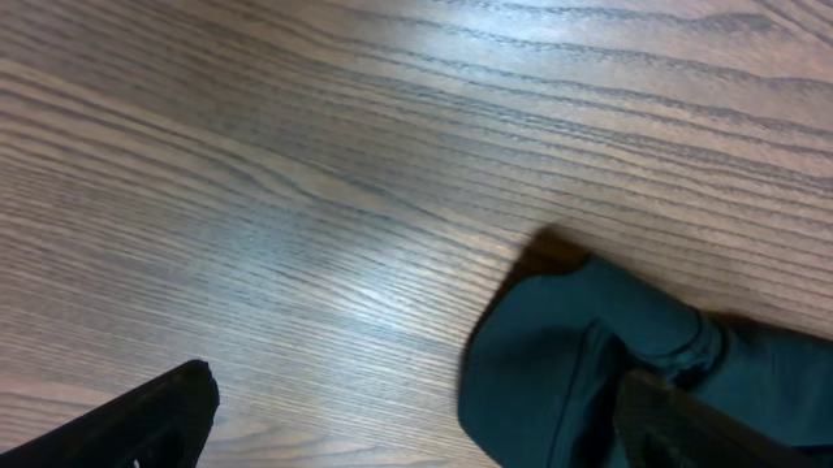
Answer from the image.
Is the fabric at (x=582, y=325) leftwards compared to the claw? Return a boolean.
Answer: false
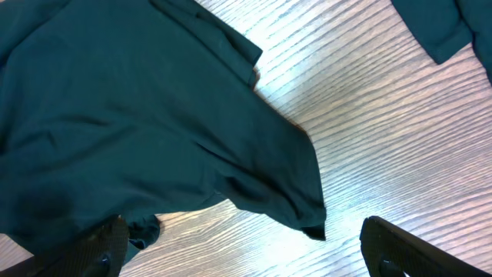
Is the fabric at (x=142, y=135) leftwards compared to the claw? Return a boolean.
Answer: true
